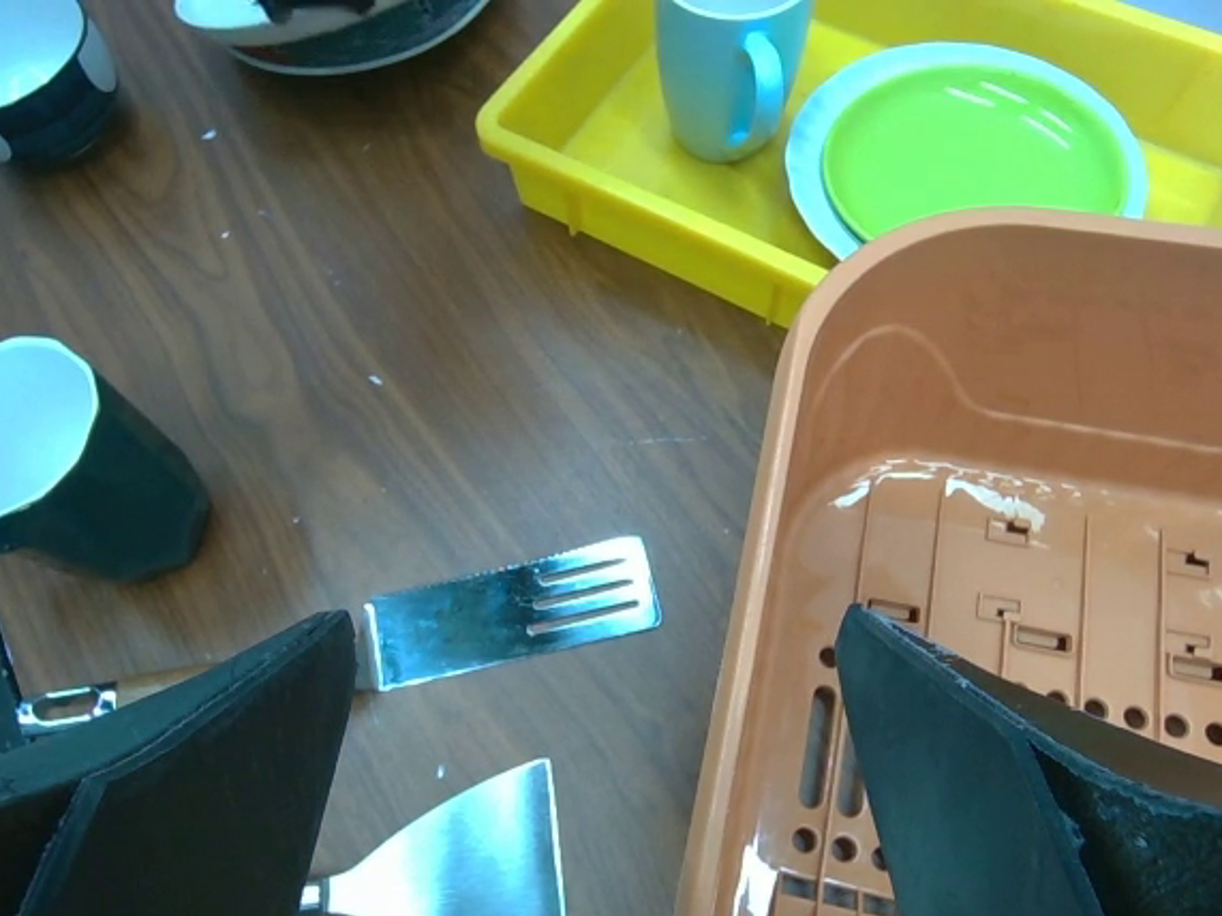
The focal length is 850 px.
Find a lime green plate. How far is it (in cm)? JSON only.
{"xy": [953, 138], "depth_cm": 44.6}
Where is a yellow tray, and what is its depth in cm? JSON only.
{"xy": [576, 127], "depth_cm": 50.6}
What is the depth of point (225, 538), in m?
0.430
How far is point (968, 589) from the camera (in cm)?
37.0
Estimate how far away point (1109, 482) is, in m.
0.374
